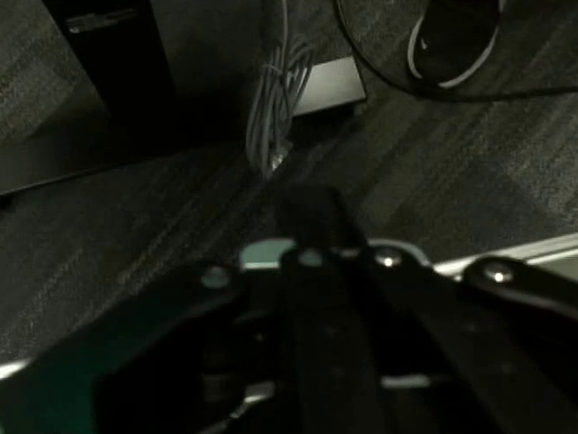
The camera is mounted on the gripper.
Prompt: Out of pixel (402, 158) and pixel (59, 377), which is closer in?
[A] pixel (402, 158)
[B] pixel (59, 377)
Response: [B]

Prompt: Need the camera-distance difference: pixel (206, 295) minus pixel (341, 375).
[A] 2.8 cm
[B] 1.3 cm
Response: [A]

Prompt: Report the depth value at pixel (531, 62).
[A] 164.0 cm
[B] 107.3 cm
Response: [B]

Prompt: distance camera pixel (442, 8)
[A] 47.4 cm
[B] 22.4 cm
[C] 100.6 cm
[D] 10.5 cm
Response: [C]

